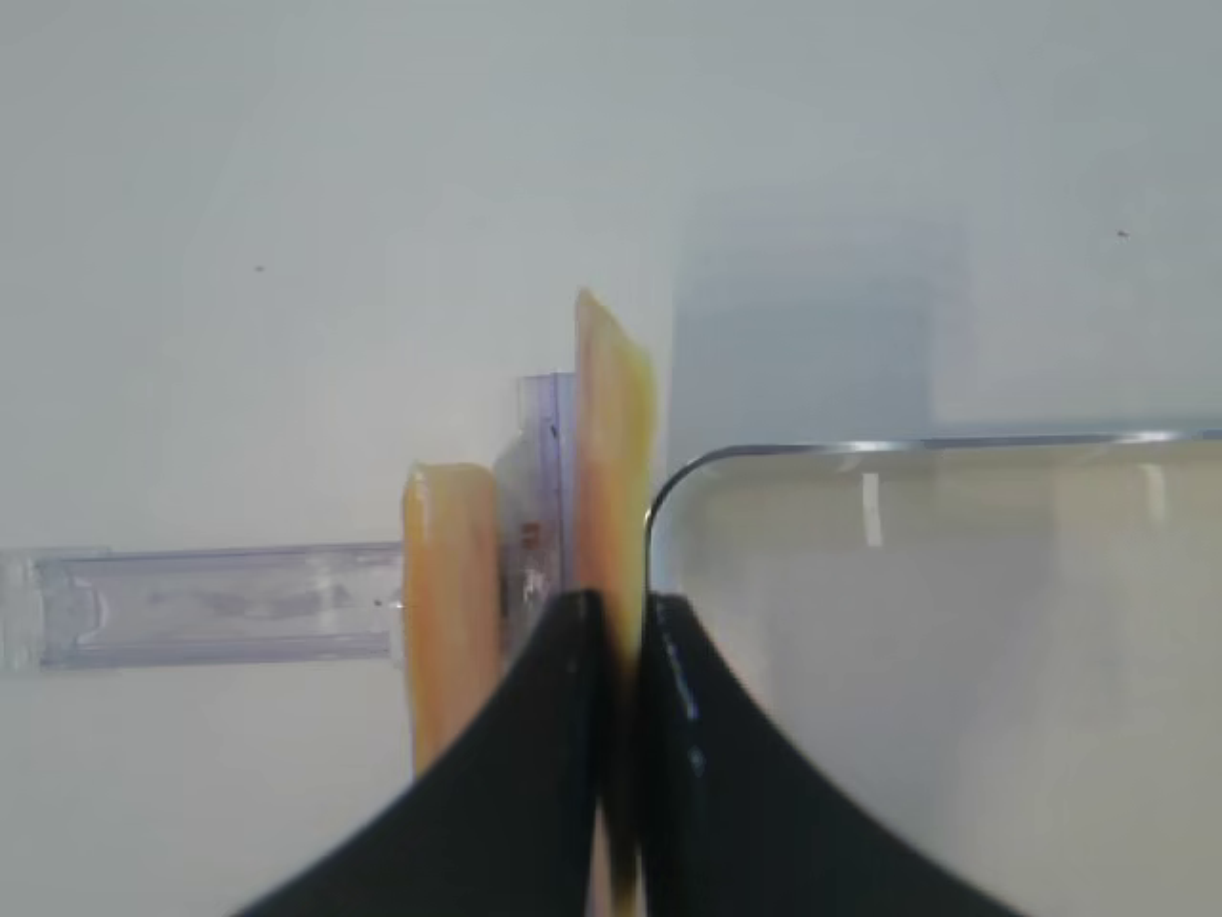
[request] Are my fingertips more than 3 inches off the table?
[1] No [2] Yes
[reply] 2
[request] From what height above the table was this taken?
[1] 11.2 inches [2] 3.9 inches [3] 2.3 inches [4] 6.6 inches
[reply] 1
